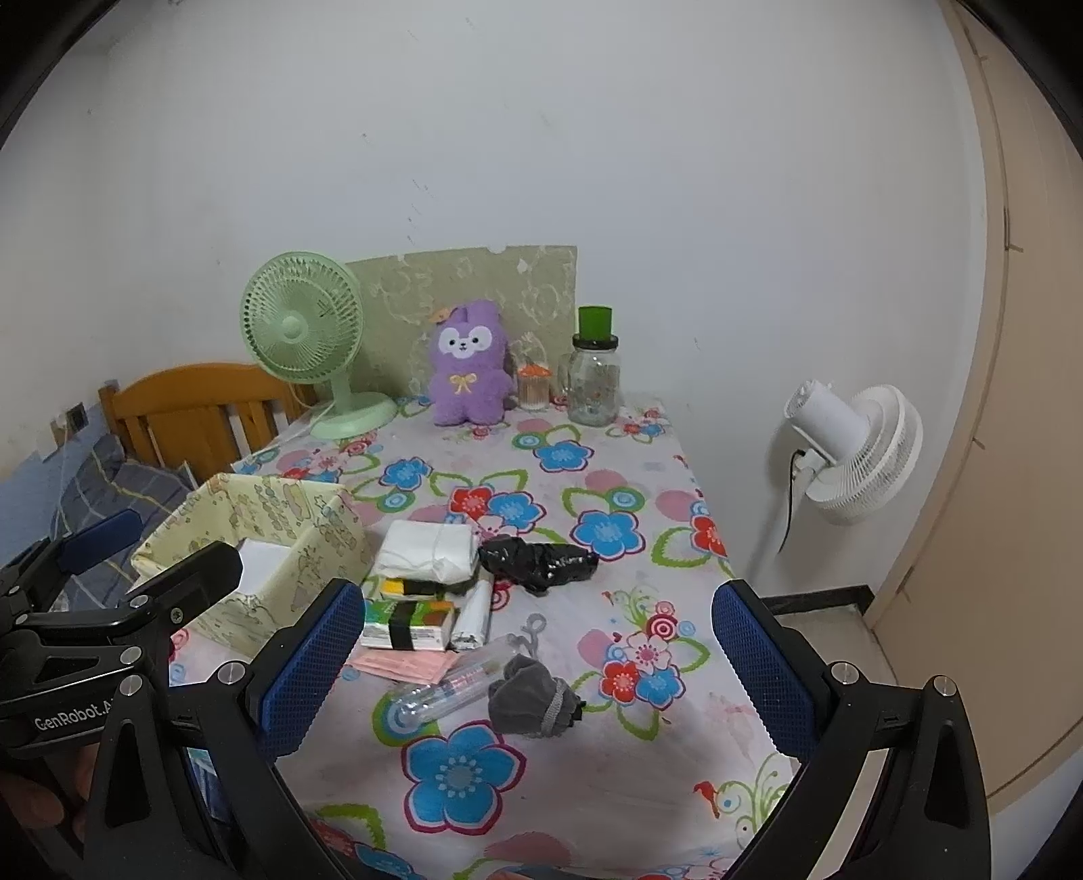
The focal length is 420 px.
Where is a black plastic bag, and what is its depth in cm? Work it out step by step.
Position in the image: (535, 566)
Edge pixels: (479, 558), (592, 575)
Apparent size = sqrt((592 - 479)^2 + (575 - 558)^2) = 114 px
True size: about 10.4 cm
Depth = focal length * true size / apparent size = 420 * 10.4 / 114 = 38.3 cm
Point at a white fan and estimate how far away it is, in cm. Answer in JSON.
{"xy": [866, 441], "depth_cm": 56.9}
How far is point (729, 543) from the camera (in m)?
0.961
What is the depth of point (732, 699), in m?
0.259
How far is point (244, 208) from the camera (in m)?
0.600
